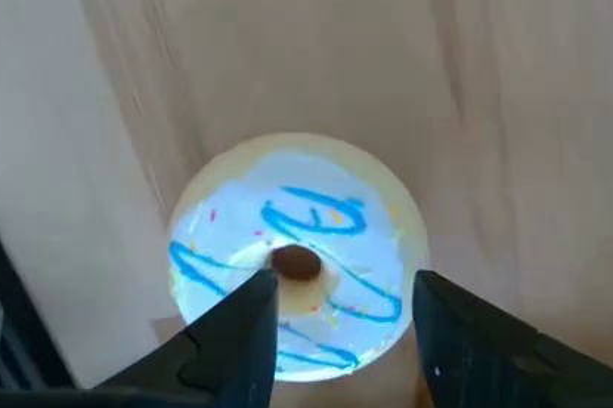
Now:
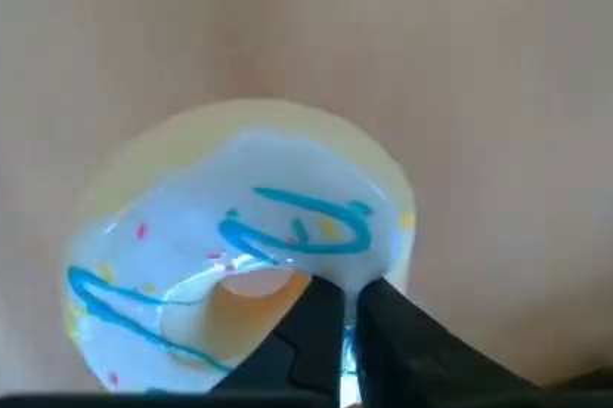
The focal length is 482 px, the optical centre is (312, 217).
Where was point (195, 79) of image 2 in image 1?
out of view
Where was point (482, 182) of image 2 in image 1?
out of view
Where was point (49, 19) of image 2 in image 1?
out of view
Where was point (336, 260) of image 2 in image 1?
moved
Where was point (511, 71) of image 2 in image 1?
out of view
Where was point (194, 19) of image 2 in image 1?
out of view
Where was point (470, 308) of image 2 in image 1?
out of view
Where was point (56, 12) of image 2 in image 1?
out of view
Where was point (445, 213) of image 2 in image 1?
out of view
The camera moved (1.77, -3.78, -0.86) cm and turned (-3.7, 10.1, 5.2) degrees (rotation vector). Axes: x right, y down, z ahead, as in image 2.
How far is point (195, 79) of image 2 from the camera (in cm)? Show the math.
In image 1: out of view, so can't triangulate
Depth: about 14.4 cm
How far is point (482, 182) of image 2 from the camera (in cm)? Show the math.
In image 1: out of view, so can't triangulate
Depth: about 16.8 cm
